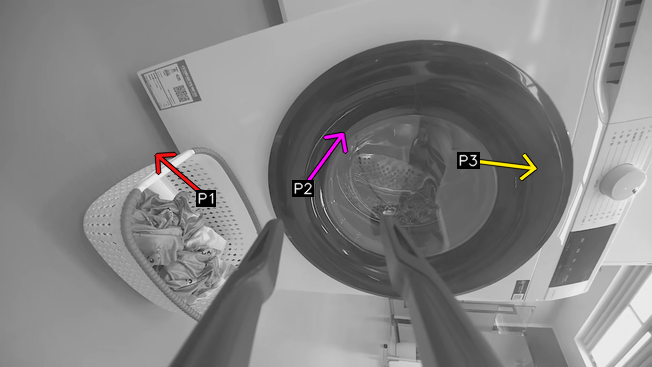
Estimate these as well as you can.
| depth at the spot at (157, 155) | 0.48 m |
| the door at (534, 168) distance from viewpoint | 0.34 m |
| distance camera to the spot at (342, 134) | 0.41 m |
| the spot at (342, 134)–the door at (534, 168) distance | 0.28 m |
